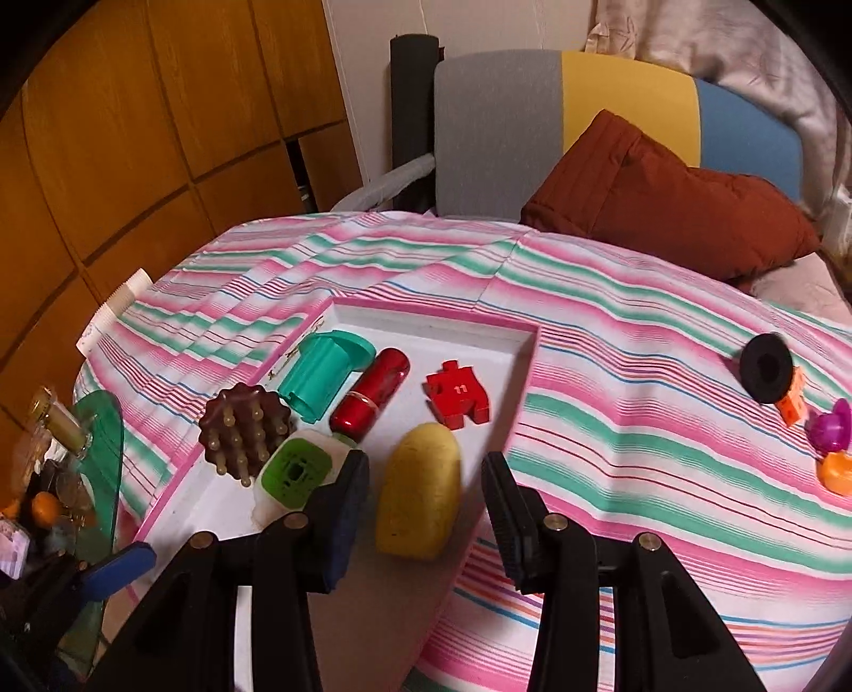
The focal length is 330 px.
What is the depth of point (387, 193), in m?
0.692
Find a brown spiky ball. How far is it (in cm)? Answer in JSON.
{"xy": [243, 426], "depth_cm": 16.5}
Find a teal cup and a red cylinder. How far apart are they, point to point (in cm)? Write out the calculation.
Teal cup: pixel (320, 378), depth ≈ 21.3 cm
Red cylinder: pixel (373, 394), depth ≈ 20.4 cm
Offset across the image ≈ 3.9 cm
Depth offset = 21.3 − 20.4 = 0.9 cm
Total distance = √(offset across the image² + depth offset²) = √(3.9² + 0.9²) = 4.0 cm
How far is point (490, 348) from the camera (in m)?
0.239
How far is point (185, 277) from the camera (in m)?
0.514
